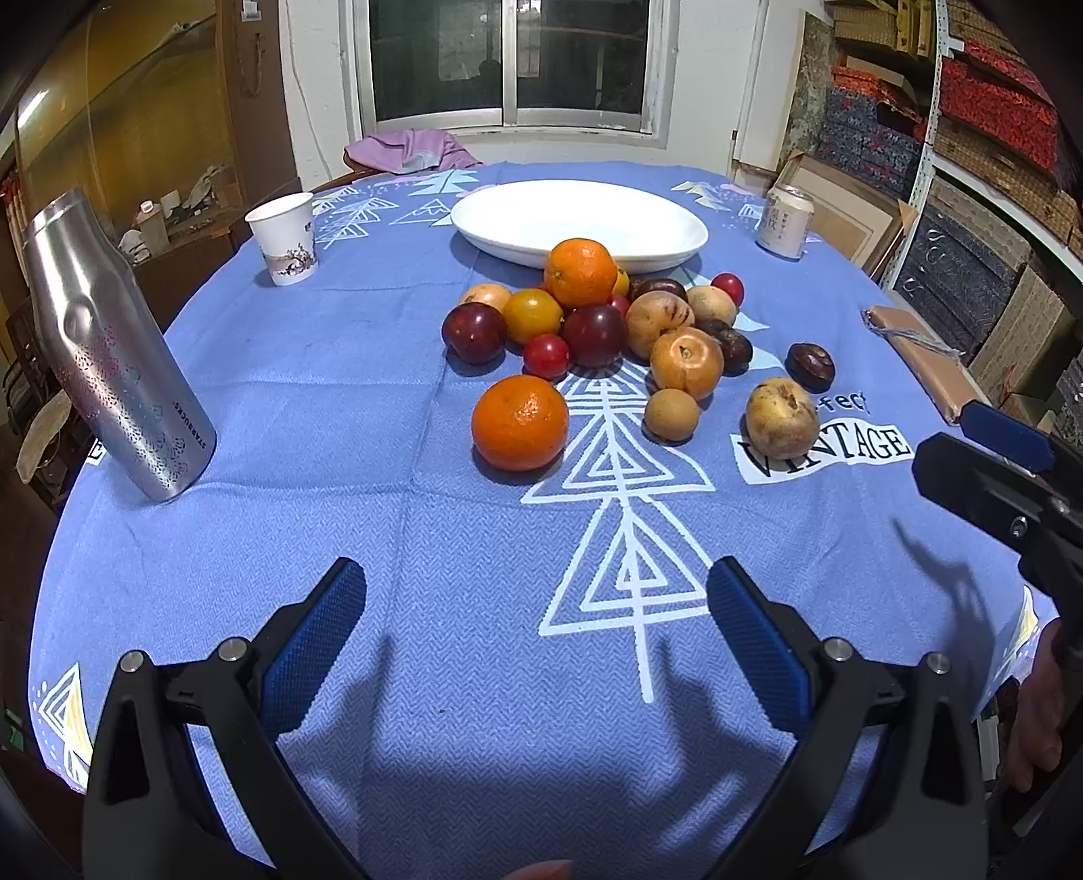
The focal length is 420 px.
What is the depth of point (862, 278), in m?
0.401
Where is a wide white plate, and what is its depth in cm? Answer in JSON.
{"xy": [513, 221], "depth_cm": 40.8}
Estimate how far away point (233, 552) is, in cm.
16.6
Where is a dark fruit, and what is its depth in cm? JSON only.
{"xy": [475, 331], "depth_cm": 23.7}
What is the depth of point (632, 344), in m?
0.255
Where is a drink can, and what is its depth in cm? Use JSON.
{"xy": [787, 212], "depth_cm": 37.2}
